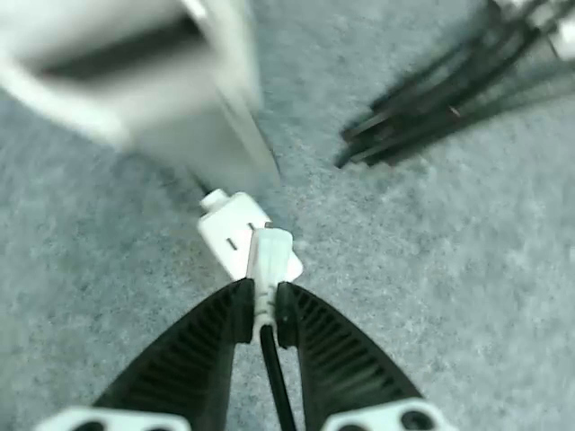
The range from the camera to the small white outlet socket at (225, 236) is 18.6 cm.
The range from the camera to the grey bench at (431, 270) is 21.5 cm.
The range from the camera to point (15, 345) is 19.2 cm.
The range from the camera to point (420, 328) is 21.2 cm.
The range from the camera to point (426, 22) is 22.5 cm.
